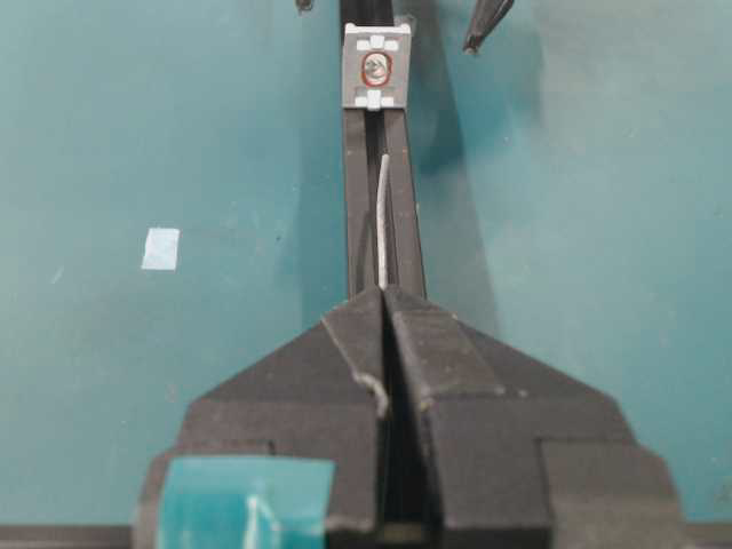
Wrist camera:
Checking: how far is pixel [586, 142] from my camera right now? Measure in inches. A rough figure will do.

Roughly 11 inches.

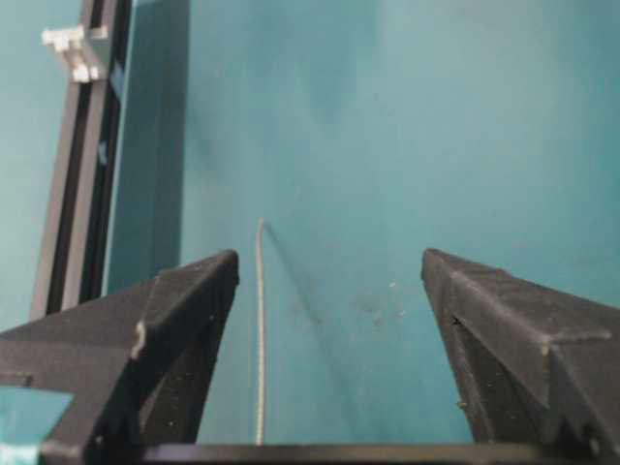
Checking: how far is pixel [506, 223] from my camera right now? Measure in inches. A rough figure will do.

Roughly 11 inches.

